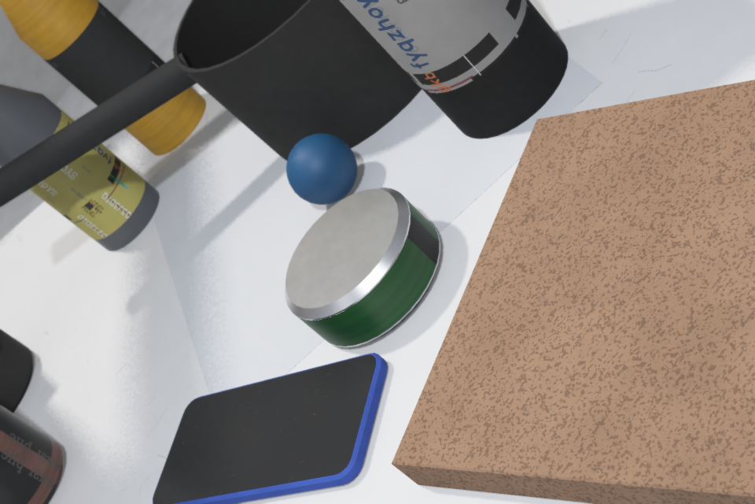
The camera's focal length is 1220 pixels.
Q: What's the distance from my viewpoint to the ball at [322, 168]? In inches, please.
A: 28.1 inches
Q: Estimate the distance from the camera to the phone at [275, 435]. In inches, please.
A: 24.7 inches
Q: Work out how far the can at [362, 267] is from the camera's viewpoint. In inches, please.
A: 24.3 inches
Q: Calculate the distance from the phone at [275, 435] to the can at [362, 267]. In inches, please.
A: 3.9 inches
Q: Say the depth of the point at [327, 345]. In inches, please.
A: 26.0 inches
